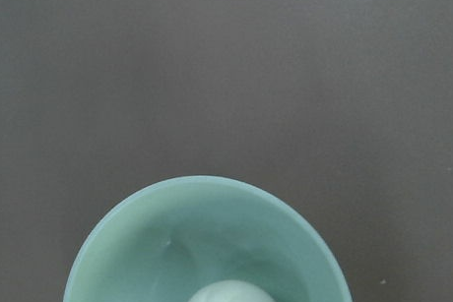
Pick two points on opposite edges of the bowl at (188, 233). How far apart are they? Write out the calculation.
Actual size ≈ 12.6 cm
Edges: (67, 281), (344, 281)
Size in pixels = 344 - 67 = 277 px
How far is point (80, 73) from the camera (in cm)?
31.0
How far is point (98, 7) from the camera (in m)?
0.32
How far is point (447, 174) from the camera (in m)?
0.24
